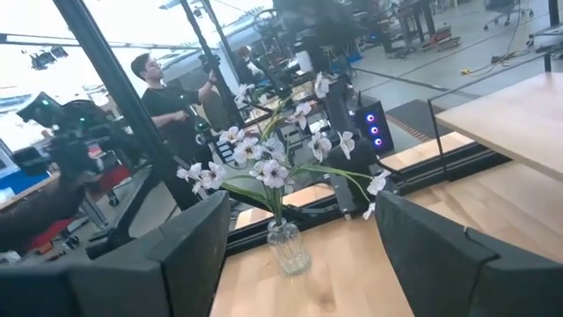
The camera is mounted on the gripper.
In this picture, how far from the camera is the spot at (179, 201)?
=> approximately 60.2 cm
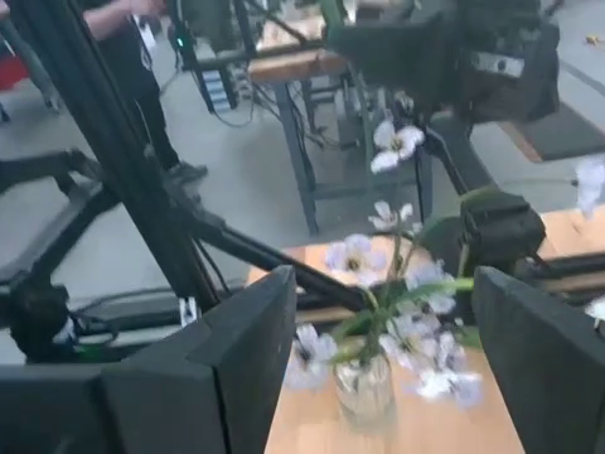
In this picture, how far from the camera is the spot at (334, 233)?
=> approximately 194.2 cm
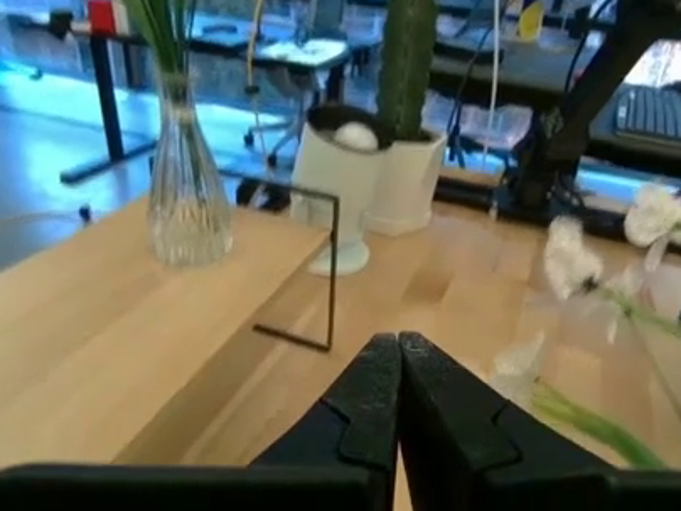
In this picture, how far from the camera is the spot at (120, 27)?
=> approximately 246.0 cm
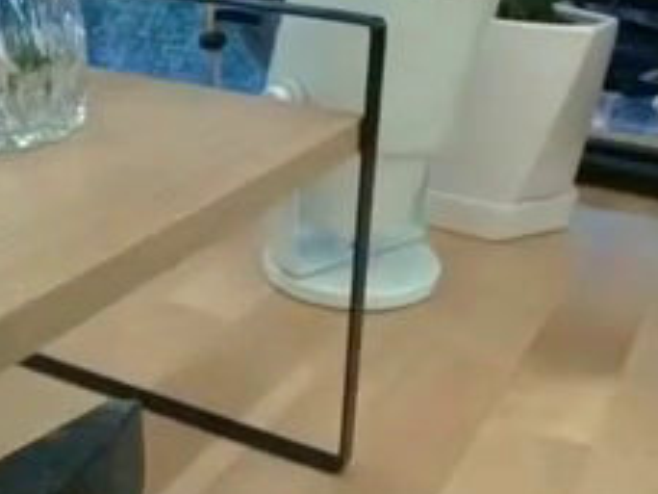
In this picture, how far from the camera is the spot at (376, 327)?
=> approximately 50.3 cm
